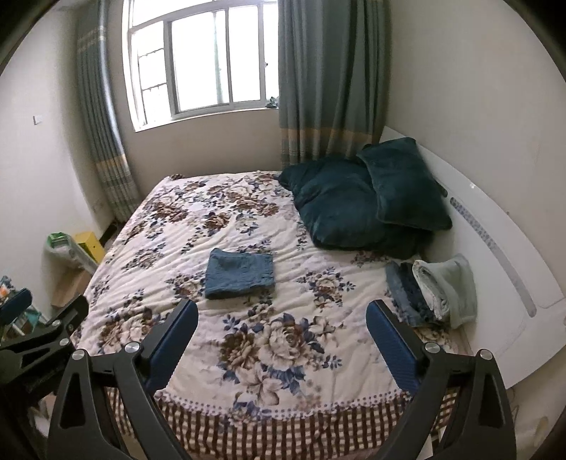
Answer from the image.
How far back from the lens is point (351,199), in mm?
970 mm
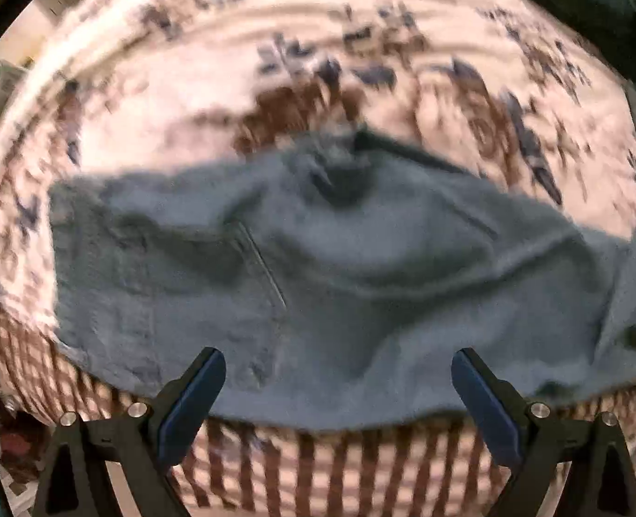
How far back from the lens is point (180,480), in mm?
205 mm
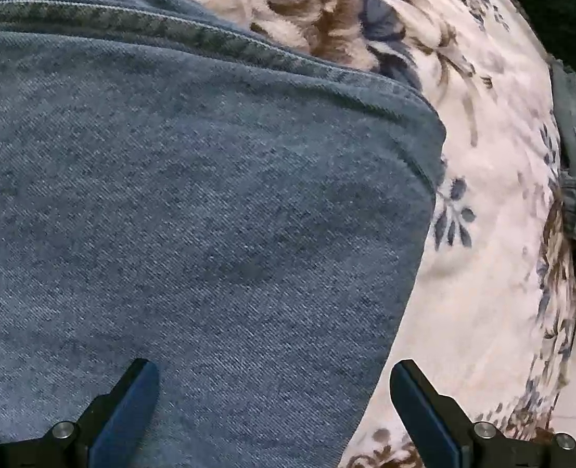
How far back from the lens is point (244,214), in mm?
101 mm
